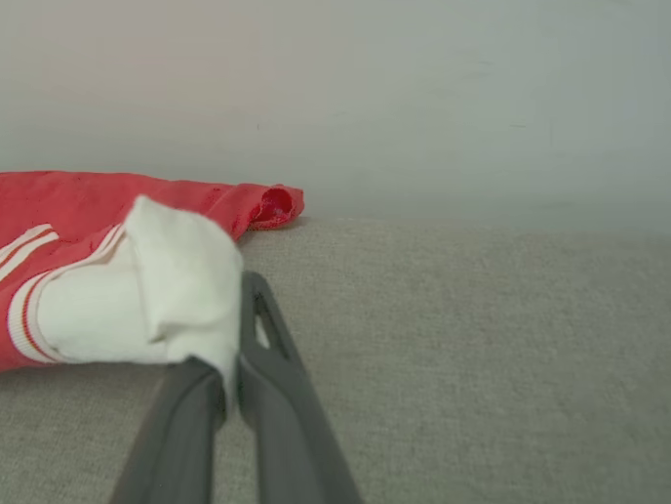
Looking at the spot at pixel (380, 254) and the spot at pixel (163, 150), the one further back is the spot at pixel (163, 150).
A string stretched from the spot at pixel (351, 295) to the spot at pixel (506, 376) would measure 0.077 metres.
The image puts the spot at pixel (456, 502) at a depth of 0.184 metres.
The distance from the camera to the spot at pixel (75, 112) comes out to 0.403 metres.
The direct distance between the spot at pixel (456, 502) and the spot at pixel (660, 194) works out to 0.409 metres.
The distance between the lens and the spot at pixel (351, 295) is 0.251 metres.
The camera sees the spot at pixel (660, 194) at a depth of 0.484 metres.
